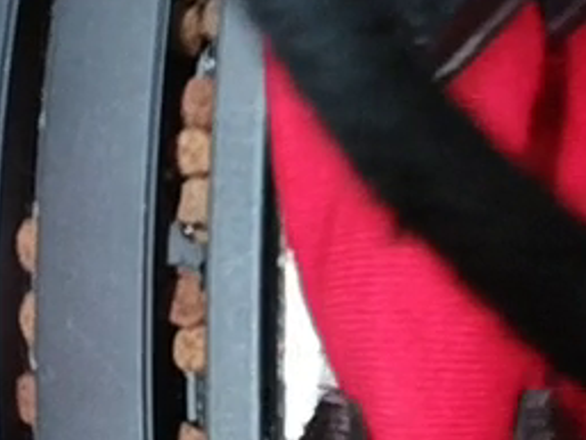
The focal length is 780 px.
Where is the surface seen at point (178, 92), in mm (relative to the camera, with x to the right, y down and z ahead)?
(-18, -20, 121)

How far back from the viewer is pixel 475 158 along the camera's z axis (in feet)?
0.27

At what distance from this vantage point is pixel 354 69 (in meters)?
0.08

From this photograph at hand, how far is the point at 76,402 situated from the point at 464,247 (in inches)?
2.70

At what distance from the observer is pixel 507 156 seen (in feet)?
0.28

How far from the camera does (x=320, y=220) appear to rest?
0.09m

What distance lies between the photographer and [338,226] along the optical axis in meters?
0.09

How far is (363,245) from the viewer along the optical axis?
86 mm

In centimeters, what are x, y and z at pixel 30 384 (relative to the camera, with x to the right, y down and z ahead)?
(-4.5, 2.8, 12.6)

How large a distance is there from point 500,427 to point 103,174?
0.07 meters

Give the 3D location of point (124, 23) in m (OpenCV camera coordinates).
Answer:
(-0.027, -0.030, 0.120)

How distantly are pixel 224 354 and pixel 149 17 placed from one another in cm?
5.3

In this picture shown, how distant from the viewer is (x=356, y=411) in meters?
0.08

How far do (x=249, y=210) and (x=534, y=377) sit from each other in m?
0.05

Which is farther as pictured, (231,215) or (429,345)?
(231,215)

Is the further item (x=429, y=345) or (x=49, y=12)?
(x=49, y=12)

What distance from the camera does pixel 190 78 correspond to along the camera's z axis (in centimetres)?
12.2

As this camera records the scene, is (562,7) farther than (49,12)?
No

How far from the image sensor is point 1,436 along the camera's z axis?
0.12m

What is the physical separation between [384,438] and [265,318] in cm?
3.2
